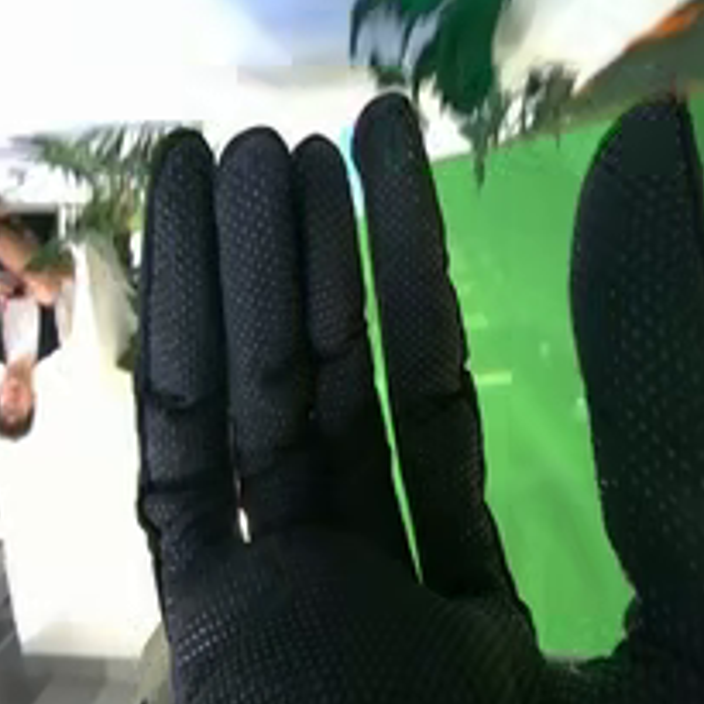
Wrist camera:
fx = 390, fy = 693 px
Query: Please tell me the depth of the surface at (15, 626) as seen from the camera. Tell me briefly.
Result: The depth is 3.38 meters.
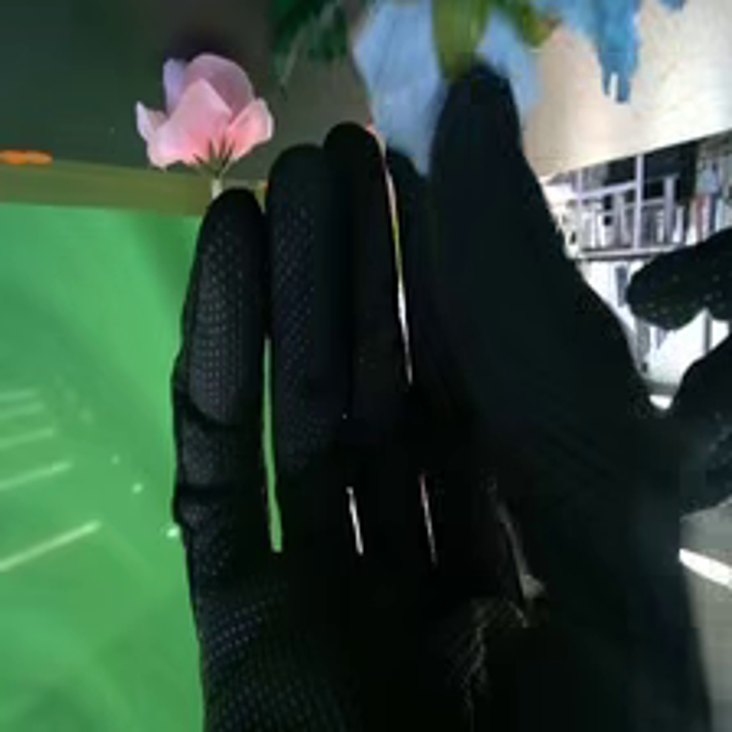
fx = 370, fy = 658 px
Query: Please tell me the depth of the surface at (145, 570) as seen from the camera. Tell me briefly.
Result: The depth is 1.07 meters.
